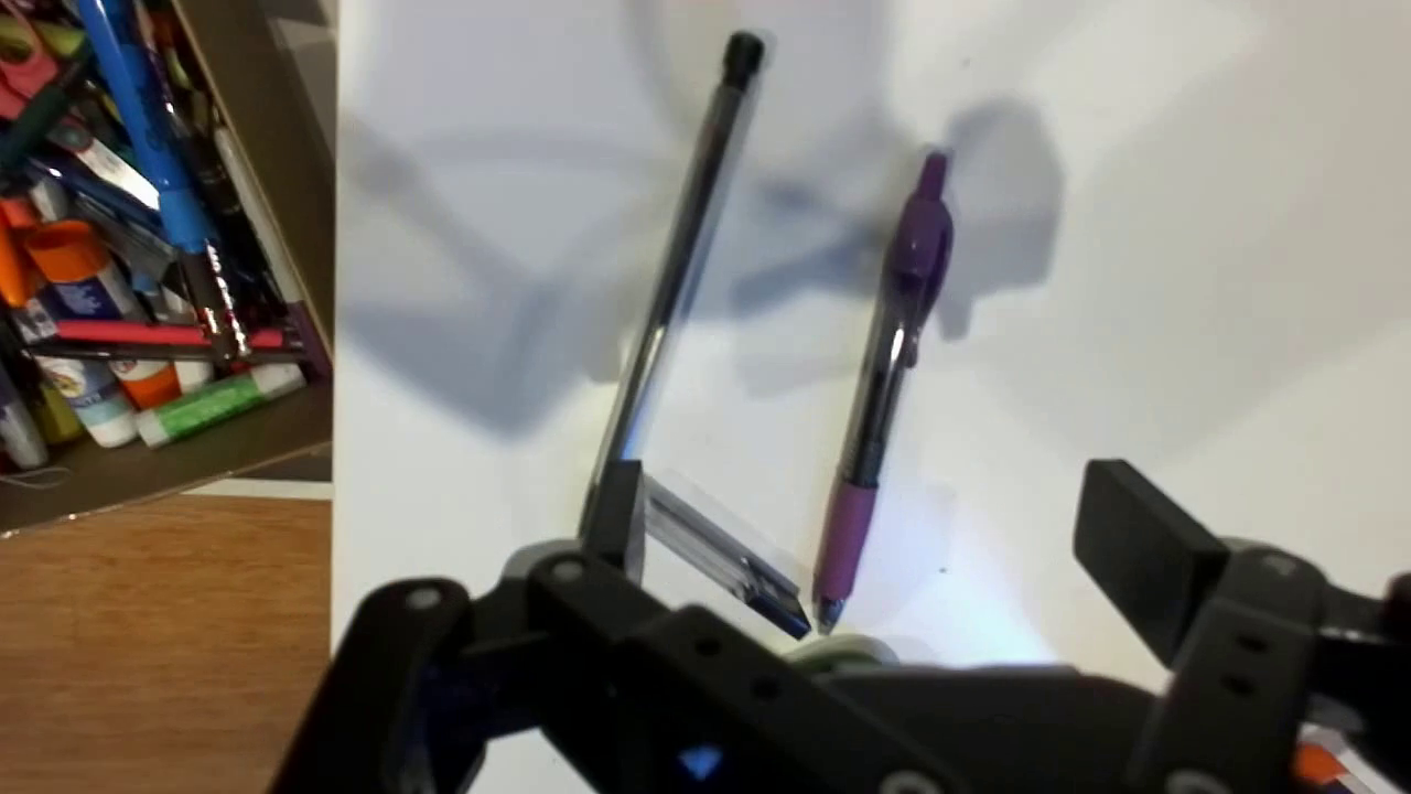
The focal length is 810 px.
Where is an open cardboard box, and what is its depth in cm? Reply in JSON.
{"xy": [262, 111], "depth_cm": 36.3}
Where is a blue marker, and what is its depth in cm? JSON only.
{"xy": [143, 133], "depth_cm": 35.3}
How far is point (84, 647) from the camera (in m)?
1.02
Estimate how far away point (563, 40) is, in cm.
16.9
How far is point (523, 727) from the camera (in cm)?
11.8
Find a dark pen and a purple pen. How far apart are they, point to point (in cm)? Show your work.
Dark pen: at (684, 244), depth ≈ 18.9 cm
Purple pen: at (918, 249), depth ≈ 19.5 cm
Offset across the image ≈ 5.6 cm
Depth offset = 19.5 - 18.9 = 0.6 cm
Straight-line distance = √(offset across the image² + depth offset²) = √(5.6² + 0.6²) = 5.6 cm
